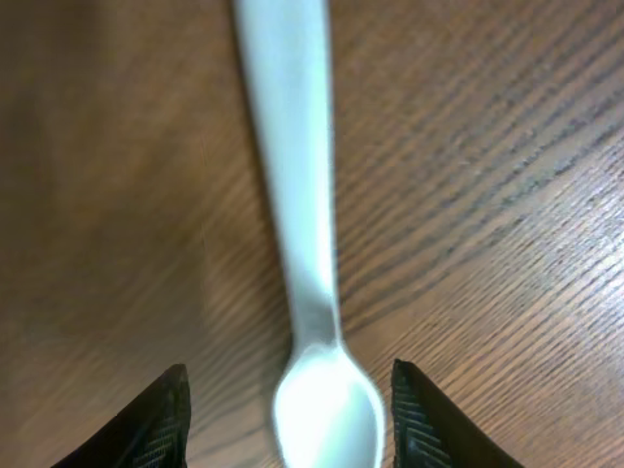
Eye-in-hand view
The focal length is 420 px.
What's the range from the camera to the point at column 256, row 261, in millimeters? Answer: ~127 mm.
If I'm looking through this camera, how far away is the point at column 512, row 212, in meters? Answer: ~0.119 m.
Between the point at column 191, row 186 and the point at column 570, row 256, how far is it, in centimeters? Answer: ~10.9 cm.
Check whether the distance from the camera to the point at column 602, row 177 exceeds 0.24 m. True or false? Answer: False.
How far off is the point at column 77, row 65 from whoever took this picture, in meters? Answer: ~0.117 m.
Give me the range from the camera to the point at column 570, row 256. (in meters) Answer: ~0.121 m.
